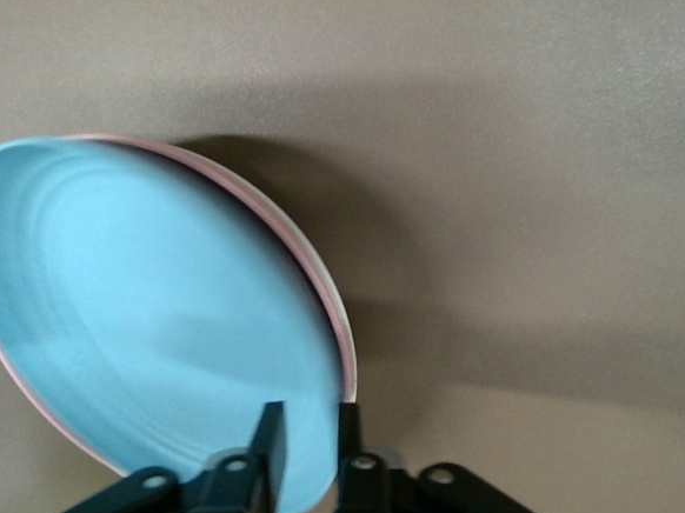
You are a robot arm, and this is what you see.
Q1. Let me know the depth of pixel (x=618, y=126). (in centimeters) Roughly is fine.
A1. 17 cm.

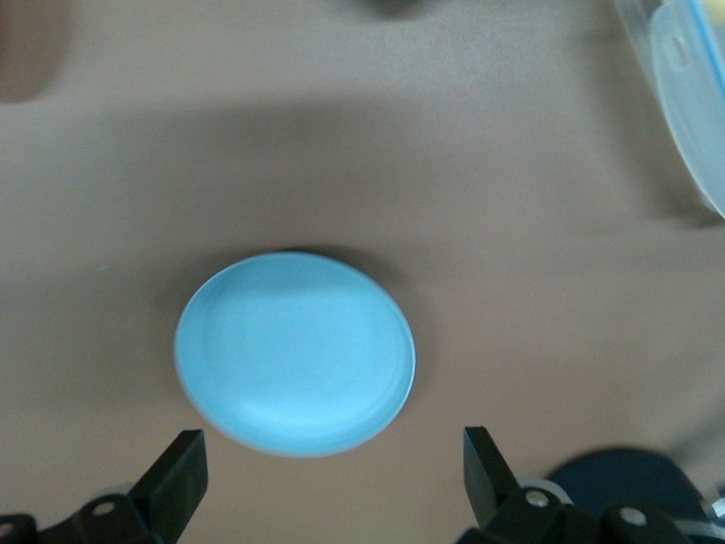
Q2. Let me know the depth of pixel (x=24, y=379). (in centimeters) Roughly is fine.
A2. 41 cm.

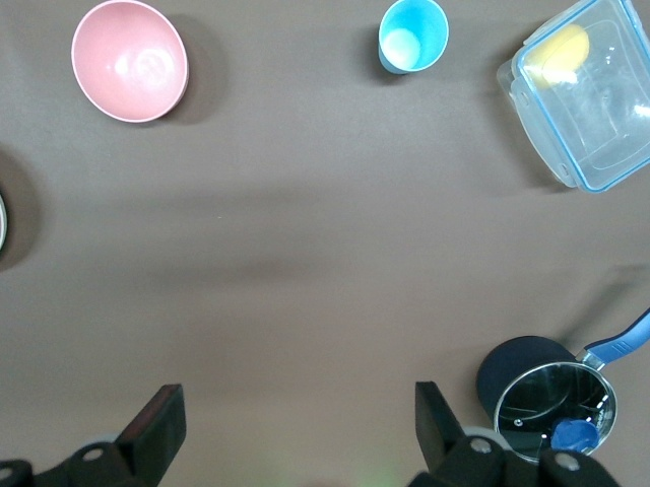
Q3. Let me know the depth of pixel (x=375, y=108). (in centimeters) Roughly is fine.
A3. 53 cm.

